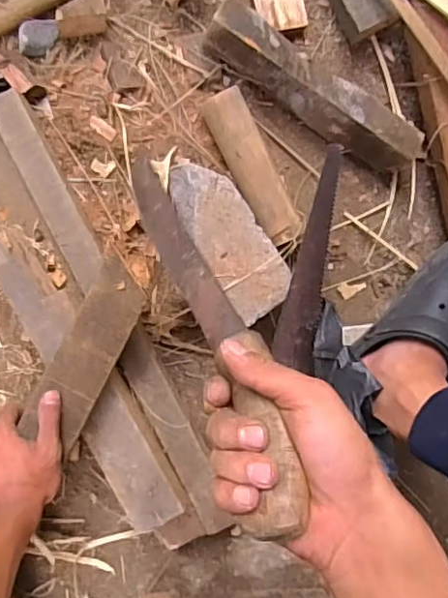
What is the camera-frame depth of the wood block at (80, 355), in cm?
55.3
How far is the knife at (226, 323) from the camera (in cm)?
40.7
